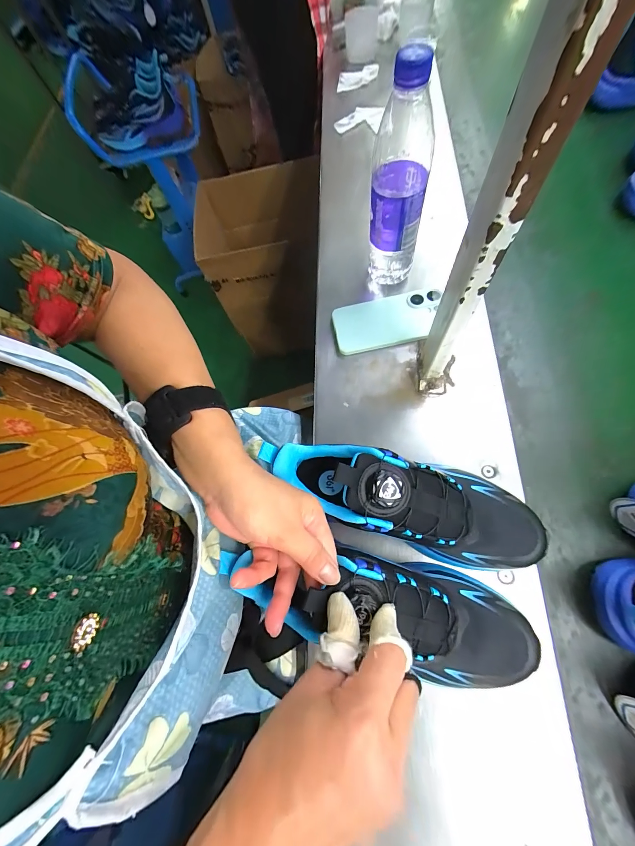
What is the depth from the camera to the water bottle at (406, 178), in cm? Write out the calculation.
Edge pixels: (421, 42), (381, 286)
Actual size across the view ~ 29.3 cm
Size in the image = sqrt((421 - 381)**2 + (286 - 42)**2) = 247 px
Focal length ~ 300 px
Distance from the camera = focal length * actual size / size in the image = 300 * 29.3 / 247 = 35.6 cm
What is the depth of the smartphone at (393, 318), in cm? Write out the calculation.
Edge pixels: (332, 324), (440, 301)
Actual size across the view ~ 15.7 cm
Size in the image = sqrt((440 - 332)**2 + (324 - 301)**2) = 110 px
Distance from the camera = focal length * actual size / size in the image = 300 * 15.7 / 110 = 42.8 cm
